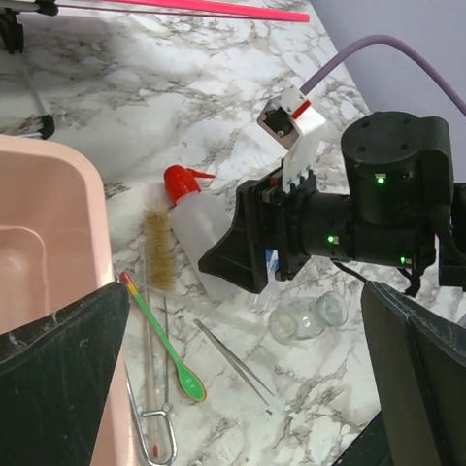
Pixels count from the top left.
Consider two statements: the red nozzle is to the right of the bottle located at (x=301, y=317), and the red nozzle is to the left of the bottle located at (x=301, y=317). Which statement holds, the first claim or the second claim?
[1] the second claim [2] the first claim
[1]
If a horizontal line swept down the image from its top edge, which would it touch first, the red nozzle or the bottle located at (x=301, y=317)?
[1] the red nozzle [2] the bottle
[1]
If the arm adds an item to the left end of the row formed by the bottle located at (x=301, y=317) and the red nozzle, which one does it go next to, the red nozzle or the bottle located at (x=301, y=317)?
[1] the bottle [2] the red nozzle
[2]
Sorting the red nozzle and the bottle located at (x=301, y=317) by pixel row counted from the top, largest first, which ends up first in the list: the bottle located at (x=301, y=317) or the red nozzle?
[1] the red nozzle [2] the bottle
[2]
